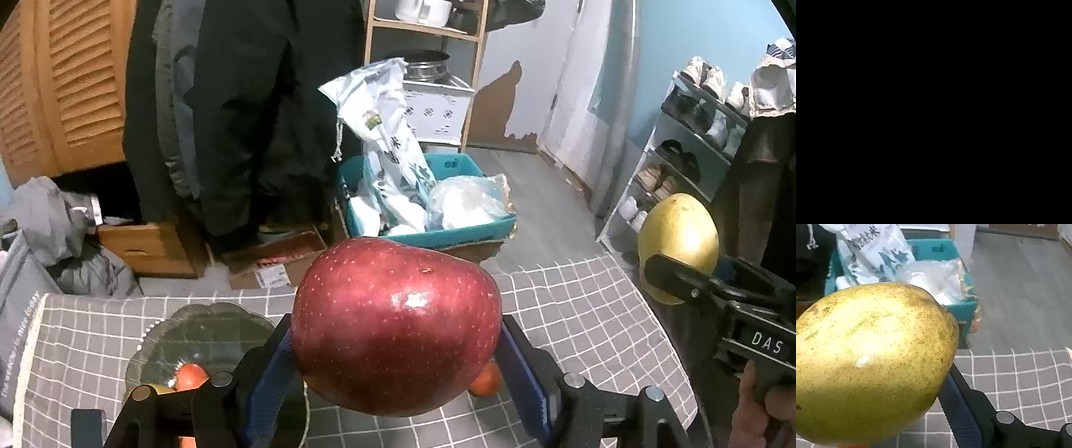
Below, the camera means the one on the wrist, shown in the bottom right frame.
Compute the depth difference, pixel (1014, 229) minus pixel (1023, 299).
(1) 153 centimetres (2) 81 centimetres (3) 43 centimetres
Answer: (3)
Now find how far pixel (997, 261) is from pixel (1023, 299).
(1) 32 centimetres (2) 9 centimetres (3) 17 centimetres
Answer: (1)
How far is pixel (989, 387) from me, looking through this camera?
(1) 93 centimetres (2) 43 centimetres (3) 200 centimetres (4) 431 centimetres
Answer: (2)
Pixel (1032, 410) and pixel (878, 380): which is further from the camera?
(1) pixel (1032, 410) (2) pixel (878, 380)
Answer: (1)
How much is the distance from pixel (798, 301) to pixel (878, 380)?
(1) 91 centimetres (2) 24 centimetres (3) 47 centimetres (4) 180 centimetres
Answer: (1)
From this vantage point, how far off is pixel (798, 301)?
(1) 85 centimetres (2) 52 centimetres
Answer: (1)
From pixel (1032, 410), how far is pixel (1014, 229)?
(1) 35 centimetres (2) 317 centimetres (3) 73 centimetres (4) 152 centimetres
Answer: (4)
